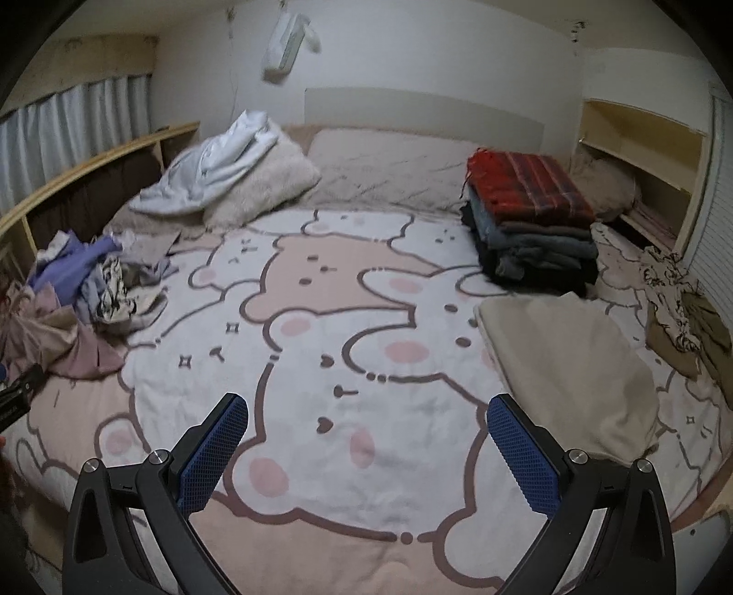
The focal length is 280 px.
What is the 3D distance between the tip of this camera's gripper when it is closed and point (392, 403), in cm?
21.3

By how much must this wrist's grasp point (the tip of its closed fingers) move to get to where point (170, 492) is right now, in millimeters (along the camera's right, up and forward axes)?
(-54, -11, -80)

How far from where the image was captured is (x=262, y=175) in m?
0.693

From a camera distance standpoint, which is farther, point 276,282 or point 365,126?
point 365,126

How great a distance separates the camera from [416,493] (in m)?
0.237

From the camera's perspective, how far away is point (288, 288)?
0.502 meters

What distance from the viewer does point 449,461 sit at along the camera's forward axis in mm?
265

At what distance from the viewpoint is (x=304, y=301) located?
0.473 metres

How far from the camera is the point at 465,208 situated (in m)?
0.665

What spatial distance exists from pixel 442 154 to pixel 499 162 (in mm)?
347

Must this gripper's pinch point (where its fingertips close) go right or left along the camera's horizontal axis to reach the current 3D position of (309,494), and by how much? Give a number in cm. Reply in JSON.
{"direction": "left", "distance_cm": 6.1}

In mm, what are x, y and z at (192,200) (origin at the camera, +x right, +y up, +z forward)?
(-497, 315, 629)

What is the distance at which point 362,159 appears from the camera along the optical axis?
803 mm

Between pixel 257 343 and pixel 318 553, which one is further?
pixel 257 343

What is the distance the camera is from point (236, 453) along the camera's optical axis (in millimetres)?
258

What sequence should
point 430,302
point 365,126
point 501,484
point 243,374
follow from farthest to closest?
point 365,126
point 430,302
point 243,374
point 501,484

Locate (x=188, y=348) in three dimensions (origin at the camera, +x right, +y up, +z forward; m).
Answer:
(-0.284, -0.056, 0.374)

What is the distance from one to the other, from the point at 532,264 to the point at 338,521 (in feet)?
1.725

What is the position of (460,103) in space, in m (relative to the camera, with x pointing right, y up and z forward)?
(0.401, 0.934, 0.955)

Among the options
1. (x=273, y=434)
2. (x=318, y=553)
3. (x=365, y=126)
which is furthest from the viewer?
(x=365, y=126)

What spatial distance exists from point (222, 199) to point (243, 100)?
2.440 ft

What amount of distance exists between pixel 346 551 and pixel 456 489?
12.7 centimetres

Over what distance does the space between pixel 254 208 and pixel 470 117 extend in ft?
3.340

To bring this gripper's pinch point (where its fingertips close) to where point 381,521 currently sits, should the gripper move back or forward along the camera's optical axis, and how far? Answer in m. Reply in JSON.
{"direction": "forward", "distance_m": 0.085}

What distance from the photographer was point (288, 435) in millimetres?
285

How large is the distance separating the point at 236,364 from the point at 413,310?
292 mm

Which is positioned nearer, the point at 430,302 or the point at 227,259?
the point at 430,302
